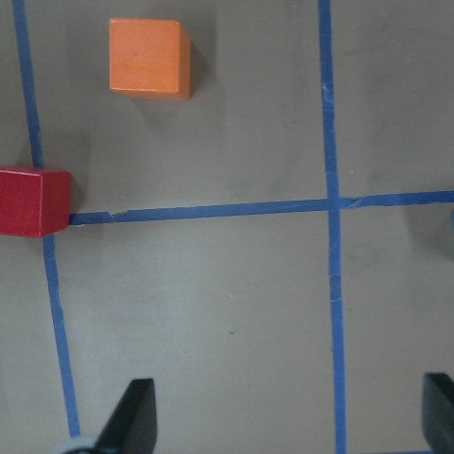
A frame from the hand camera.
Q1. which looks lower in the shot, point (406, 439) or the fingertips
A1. point (406, 439)

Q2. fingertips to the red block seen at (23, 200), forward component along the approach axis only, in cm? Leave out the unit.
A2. 17.2

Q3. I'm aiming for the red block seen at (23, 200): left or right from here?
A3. left

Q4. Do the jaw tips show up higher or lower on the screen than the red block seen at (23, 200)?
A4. lower

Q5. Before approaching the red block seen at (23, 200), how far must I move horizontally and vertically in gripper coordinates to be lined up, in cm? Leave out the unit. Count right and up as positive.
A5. -18.3, 5.8

